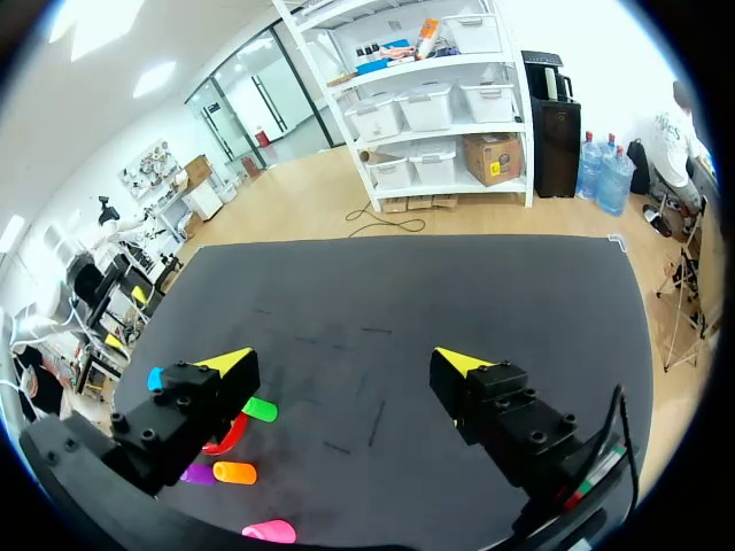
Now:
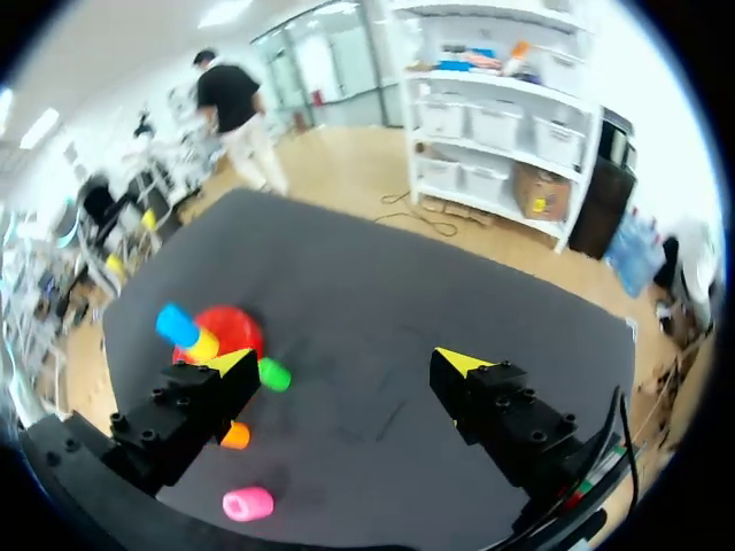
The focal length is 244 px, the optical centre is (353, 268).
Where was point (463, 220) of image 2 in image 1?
[428, 211]
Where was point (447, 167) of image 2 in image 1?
[395, 165]
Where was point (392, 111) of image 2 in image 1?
[332, 131]
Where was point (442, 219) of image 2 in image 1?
[408, 217]
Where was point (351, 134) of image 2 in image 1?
[303, 165]
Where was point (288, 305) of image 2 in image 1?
[262, 341]
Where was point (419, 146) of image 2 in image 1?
[364, 155]
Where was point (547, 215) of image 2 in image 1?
[506, 174]
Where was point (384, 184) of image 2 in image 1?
[344, 202]
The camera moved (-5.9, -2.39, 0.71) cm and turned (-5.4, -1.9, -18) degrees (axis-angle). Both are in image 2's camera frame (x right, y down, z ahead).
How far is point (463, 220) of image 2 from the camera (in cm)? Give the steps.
Match in image 1: (428, 211)
Lens distortion: too large to triangulate
Depth ≈ 143.9 cm
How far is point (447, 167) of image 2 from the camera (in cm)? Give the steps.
Match in image 1: (395, 165)
Lens distortion: too large to triangulate
Depth ≈ 130.0 cm
